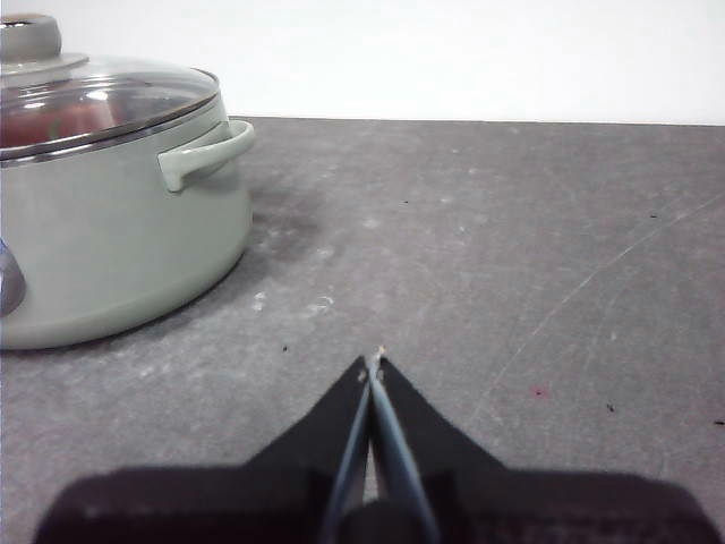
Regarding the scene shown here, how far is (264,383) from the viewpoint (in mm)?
310

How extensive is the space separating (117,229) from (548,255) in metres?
0.31

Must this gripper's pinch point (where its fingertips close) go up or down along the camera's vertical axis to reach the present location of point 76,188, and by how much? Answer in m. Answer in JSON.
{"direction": "up", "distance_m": 0.071}

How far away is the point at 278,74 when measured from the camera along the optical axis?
786 mm

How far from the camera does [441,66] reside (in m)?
0.72

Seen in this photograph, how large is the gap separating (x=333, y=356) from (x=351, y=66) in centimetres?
55.3

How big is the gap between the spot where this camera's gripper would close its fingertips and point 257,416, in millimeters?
176

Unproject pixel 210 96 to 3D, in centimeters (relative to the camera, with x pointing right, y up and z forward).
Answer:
(-11.2, 12.0, 35.5)

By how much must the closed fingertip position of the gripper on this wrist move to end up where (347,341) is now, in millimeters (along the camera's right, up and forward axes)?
(-16, -21, 204)

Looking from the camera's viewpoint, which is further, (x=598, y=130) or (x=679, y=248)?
(x=598, y=130)

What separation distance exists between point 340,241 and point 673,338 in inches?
10.39

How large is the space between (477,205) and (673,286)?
0.620ft

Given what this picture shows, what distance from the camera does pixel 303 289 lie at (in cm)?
39.4

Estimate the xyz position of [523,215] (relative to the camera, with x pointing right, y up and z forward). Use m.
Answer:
(0.142, 0.051, 0.476)

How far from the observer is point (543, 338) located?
328 mm

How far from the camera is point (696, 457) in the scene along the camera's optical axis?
248 mm

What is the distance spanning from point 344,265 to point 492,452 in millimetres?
206

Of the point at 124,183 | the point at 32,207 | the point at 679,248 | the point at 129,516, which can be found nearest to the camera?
the point at 129,516

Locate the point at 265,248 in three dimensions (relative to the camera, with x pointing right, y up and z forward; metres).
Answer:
(-0.094, 0.019, 0.453)

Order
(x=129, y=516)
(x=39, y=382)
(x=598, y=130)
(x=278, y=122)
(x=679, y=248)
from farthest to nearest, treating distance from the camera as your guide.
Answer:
1. (x=278, y=122)
2. (x=598, y=130)
3. (x=679, y=248)
4. (x=39, y=382)
5. (x=129, y=516)

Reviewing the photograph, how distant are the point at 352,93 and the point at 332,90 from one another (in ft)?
0.11

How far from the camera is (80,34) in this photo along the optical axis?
834 millimetres

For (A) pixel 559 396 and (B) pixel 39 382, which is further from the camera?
(B) pixel 39 382

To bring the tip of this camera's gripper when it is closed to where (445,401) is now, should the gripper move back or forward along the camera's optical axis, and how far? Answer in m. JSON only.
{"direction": "forward", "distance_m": 0.154}

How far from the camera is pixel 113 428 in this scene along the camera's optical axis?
286mm

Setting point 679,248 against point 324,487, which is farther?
point 679,248

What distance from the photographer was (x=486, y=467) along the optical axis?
8.0 centimetres
